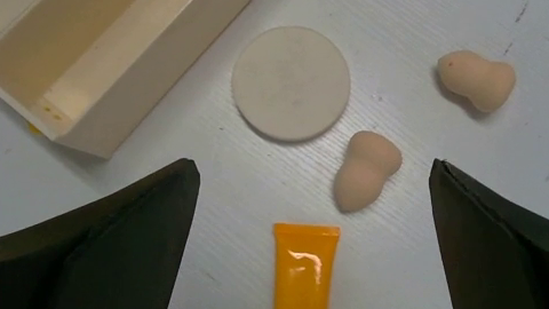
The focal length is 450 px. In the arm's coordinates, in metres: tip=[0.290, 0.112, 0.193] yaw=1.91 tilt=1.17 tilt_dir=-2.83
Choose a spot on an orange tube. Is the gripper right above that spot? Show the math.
Orange tube: pixel (304, 246)
Spot straight below the gripper: (307, 213)
Offset right in the image ≈ -0.002 m
Offset up in the image ≈ -0.023 m
Image right, in the arm's axes = (cos(yaw), sin(yaw)) = (cos(1.91), sin(1.91)) = (-0.333, 0.943)
Image up, in the arm's axes = (-sin(yaw), cos(yaw)) = (-0.943, -0.333)
Move = offset right · image right + offset up · image up = -0.002 · (-0.333, 0.943) + (-0.023) · (-0.943, -0.333) = (0.022, 0.006) m
Goal = tip + move = (0.290, 0.112) + (0.022, 0.006) = (0.312, 0.118) m
Length of the move = √(0.022² + 0.006²) = 0.023 m
Lined up (within 0.02 m)? 0.023 ≥ 0.02, so no
